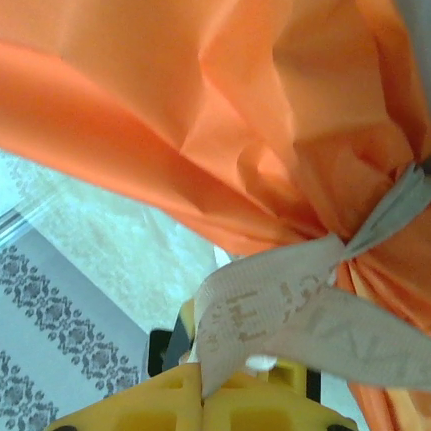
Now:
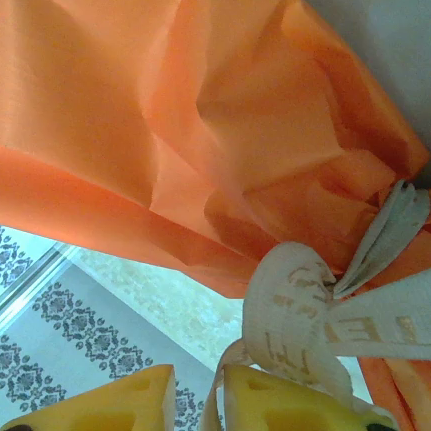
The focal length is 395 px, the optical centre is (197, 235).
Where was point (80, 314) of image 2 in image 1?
[34, 281]
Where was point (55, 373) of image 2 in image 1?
[0, 339]
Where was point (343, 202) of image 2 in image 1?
[368, 170]
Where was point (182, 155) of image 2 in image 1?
[231, 102]
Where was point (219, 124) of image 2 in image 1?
[285, 72]
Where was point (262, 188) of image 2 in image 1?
[307, 141]
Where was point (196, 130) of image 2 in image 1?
[261, 75]
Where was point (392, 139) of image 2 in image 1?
[416, 121]
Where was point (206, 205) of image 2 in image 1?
[241, 154]
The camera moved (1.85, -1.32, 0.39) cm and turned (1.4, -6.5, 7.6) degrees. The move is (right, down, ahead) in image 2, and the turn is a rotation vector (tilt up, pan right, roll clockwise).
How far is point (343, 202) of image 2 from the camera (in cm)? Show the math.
Match in image 1: (368, 170)
Lens distortion: small
With the camera's turn undone = (368, 170) rotated by (-1.4, 6.5, -7.6) degrees = (413, 150)
Disparity in x = 413 - 343 = 70 px
Pixels from centre = 413 - 197 = 216 px
Depth = (focal length * move right - pixels from centre * move ahead) / disparity = (395 * 1.85 - 216 * 0.39) / 70 = (730.75 - 84.24) / 70 = 646.51 / 70 = 9.2 cm
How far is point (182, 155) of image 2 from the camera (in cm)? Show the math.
Match in image 1: (231, 102)
Lens distortion: small
With the camera's turn undone = (231, 102) rotated by (-1.4, 6.5, -7.6) degrees = (259, 105)
Disparity in x = 259 - 182 = 77 px
Pixels from centre = 259 - 197 = 62 px
Depth = (focal length * move right - pixels from centre * move ahead) / disparity = (395 * 1.85 - 62 * 0.39) / 77 = (730.75 - 24.18) / 77 = 706.57 / 77 = 9.2 cm
